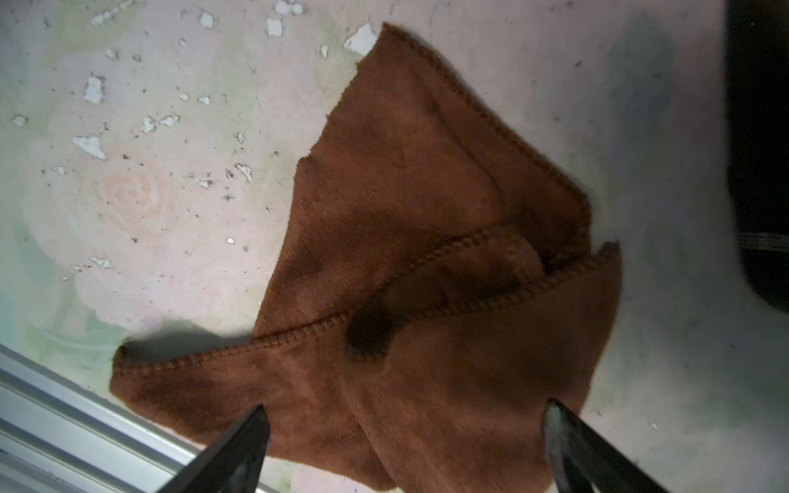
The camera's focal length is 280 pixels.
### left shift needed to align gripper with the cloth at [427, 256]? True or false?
False

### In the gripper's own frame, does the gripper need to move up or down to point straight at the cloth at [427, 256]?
up

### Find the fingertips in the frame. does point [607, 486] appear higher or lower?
Lower

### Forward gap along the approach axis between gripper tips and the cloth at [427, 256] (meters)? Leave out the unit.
0.059

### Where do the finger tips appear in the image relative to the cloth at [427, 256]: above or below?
Below

